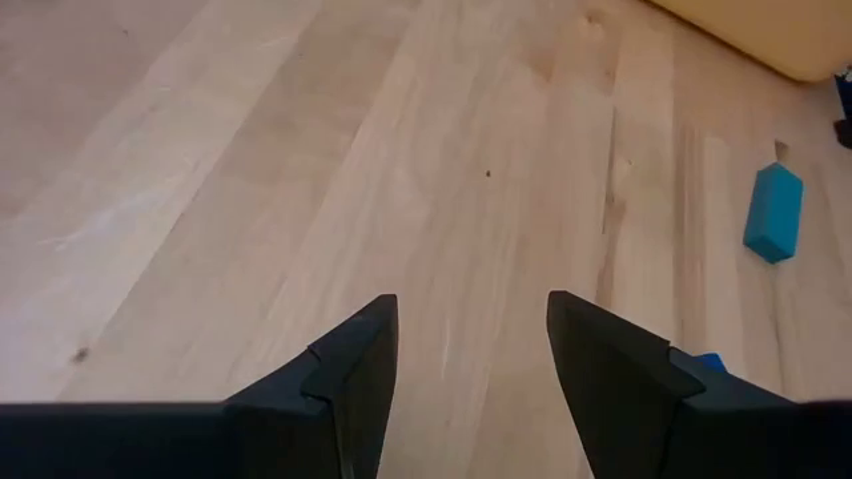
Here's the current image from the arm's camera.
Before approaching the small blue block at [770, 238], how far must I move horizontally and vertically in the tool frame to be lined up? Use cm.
right 19.2 centimeters, then down 2.8 centimeters
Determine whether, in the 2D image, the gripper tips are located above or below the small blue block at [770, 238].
below
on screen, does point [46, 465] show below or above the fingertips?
below
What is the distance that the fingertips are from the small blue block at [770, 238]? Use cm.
24.2 centimeters
